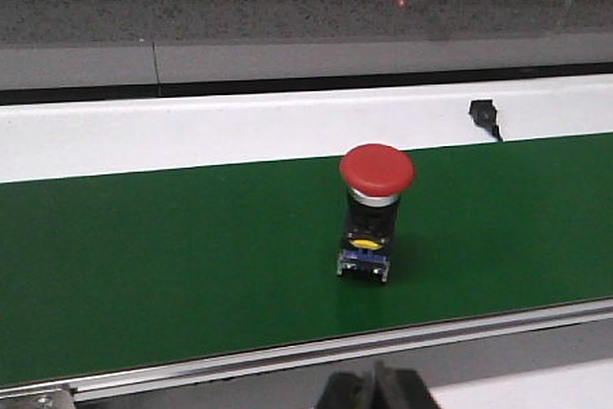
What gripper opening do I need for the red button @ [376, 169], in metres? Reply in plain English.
The red button @ [376, 169] has a width of 0.038 m.
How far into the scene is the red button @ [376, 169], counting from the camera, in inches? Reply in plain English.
Looking through the camera, the red button @ [376, 169] is about 13.1 in away.
